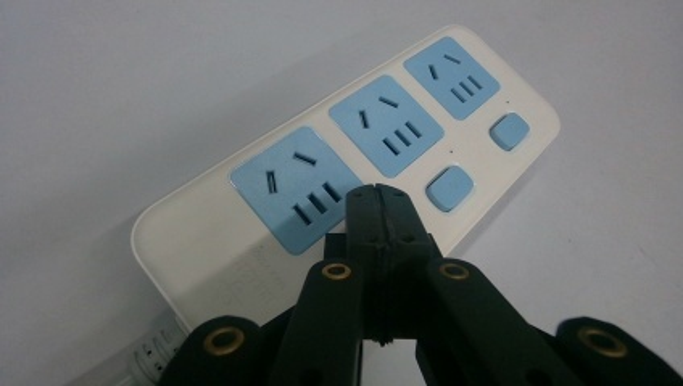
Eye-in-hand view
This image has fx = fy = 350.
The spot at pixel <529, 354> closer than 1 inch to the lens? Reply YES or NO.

NO

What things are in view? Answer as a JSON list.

["power strip", "power cord", "robot gripper"]

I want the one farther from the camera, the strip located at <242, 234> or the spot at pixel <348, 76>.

the spot at pixel <348, 76>

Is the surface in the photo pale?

Yes, the surface is pale.

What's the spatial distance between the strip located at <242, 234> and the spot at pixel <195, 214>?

~0.6 inches

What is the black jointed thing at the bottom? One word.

Gripper

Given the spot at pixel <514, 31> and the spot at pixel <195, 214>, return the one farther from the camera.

the spot at pixel <514, 31>

